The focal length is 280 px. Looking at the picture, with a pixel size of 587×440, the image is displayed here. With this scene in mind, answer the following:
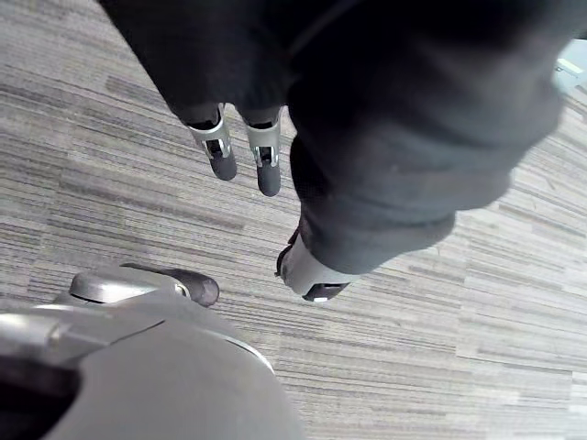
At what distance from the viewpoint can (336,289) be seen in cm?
11.7

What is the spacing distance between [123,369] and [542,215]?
1103mm

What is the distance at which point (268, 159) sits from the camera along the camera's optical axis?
0.564 feet

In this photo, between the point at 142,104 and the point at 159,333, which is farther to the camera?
the point at 142,104

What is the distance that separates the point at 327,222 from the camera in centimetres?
7.9

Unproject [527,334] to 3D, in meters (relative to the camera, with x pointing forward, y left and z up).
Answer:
(0.818, -0.675, -0.308)

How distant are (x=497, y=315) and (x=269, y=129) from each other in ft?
2.997

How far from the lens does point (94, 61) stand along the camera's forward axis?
499 mm

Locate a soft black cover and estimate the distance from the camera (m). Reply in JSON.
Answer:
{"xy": [403, 120], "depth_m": 0.053}

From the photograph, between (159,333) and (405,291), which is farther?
(405,291)

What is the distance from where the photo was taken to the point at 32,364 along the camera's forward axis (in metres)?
0.069

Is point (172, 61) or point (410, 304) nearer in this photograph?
point (172, 61)

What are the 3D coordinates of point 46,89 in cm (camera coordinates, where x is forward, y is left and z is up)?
(47.9, 44.8, 24.9)

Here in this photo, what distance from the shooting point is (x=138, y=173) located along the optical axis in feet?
1.685

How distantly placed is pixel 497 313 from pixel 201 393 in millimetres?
939

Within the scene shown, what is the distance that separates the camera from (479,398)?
0.761 meters

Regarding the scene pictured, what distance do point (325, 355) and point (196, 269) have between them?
0.342 meters

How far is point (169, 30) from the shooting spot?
0.063 metres
